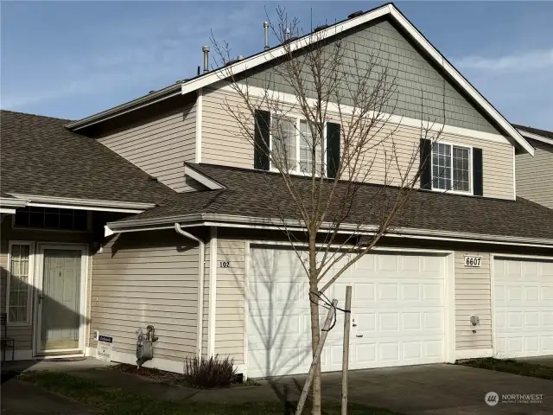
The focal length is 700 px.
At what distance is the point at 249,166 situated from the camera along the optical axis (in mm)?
14672

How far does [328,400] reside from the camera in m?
10.4

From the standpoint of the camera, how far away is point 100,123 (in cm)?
1716

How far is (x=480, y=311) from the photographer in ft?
52.3

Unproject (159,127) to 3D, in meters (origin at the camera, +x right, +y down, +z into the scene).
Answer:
(-2.54, -1.73, 15.27)

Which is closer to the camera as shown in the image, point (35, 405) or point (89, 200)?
point (35, 405)

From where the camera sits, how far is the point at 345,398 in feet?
24.3

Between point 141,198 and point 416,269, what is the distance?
235 inches

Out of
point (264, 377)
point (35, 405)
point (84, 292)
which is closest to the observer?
point (35, 405)

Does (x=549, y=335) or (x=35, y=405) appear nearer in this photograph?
(x=35, y=405)

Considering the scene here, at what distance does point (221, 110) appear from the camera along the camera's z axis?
47.2 feet

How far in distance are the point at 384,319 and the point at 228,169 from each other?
4.42 meters

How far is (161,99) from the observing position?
14727 mm

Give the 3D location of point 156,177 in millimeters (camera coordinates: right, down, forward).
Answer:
(-2592, -646, 15242)

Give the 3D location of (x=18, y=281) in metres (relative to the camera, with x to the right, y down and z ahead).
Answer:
(-5.20, 1.49, 14.18)

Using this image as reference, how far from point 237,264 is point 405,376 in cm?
392

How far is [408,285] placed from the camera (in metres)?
14.9

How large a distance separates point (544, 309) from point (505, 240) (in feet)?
9.46

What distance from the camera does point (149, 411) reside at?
362 inches

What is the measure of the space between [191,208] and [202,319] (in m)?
1.90

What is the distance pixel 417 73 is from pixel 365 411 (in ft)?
35.3

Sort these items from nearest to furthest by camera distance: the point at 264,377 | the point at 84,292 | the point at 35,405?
the point at 35,405
the point at 264,377
the point at 84,292

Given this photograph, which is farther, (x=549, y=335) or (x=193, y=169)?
(x=549, y=335)
